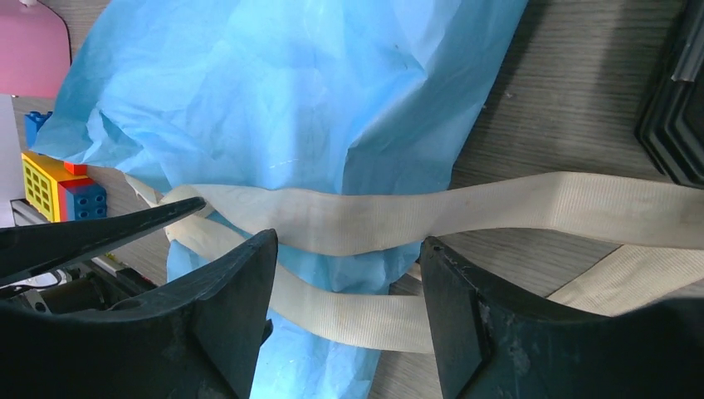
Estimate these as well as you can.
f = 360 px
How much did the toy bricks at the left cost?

Can't tell from the photo

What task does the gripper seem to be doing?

Handling a cream ribbon or strap

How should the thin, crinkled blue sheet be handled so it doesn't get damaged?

Grip it gently and lift it slowly so it doesn't tear.

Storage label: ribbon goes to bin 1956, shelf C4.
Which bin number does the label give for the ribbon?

Bin 1956

Please report the distance between the lens and the cream ribbon located at (498, 209). Round it. Write numbers in words.

Fifteen centimetres

